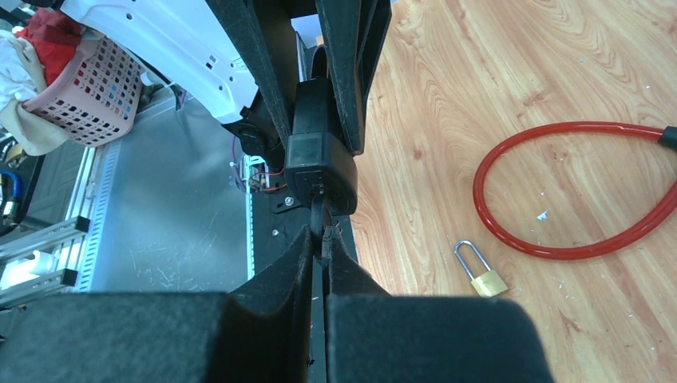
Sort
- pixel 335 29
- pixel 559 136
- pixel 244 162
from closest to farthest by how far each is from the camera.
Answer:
pixel 335 29 < pixel 559 136 < pixel 244 162

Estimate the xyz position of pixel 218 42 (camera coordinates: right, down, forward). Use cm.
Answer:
(-13.6, -17.1, 39.8)

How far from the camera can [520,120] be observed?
452 mm

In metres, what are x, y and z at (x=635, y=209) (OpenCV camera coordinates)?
(0.319, 0.021, 0.360)

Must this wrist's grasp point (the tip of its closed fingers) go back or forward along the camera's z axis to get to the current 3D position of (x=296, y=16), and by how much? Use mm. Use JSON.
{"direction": "forward", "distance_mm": 32}

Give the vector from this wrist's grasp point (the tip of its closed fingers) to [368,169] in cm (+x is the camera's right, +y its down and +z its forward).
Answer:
(5.5, -4.9, 35.9)

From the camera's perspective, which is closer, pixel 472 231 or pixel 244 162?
pixel 472 231

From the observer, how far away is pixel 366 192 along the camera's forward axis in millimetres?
492

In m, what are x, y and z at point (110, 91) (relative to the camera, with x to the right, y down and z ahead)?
(-0.485, -0.212, 0.734)

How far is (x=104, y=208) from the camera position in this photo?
703mm

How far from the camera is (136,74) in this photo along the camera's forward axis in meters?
0.802

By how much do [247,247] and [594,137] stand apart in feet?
1.584

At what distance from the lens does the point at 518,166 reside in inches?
16.79

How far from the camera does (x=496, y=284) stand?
367mm

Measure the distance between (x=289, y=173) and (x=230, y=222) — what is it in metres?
0.447

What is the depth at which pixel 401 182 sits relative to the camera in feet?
1.569

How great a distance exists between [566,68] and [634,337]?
0.335m

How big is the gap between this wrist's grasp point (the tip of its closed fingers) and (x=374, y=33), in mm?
103

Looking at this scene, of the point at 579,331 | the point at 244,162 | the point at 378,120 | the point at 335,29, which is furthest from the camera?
the point at 244,162

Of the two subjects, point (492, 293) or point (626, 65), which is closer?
point (492, 293)

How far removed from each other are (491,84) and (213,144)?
49.5 cm

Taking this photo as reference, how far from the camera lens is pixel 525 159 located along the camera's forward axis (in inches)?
16.81

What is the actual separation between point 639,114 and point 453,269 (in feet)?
0.933

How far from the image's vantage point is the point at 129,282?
1.919 feet

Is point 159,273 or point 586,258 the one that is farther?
point 159,273

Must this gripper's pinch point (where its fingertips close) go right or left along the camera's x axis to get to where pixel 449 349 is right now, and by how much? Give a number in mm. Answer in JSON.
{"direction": "right", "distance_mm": 16}

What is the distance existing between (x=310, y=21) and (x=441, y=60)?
0.950ft
